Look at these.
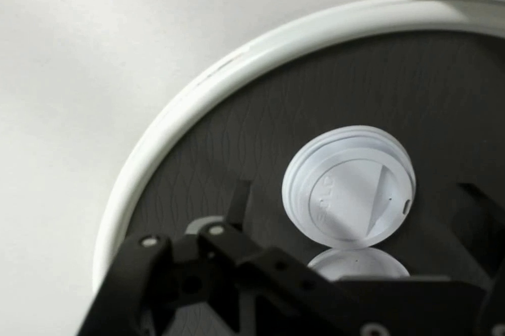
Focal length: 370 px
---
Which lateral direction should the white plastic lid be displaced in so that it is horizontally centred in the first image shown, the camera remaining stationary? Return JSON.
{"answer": "left"}

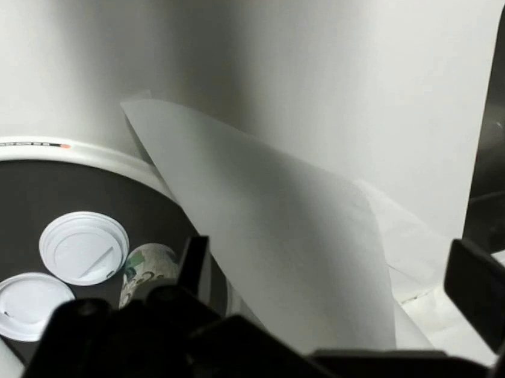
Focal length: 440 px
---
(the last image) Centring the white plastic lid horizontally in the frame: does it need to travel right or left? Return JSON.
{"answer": "right"}

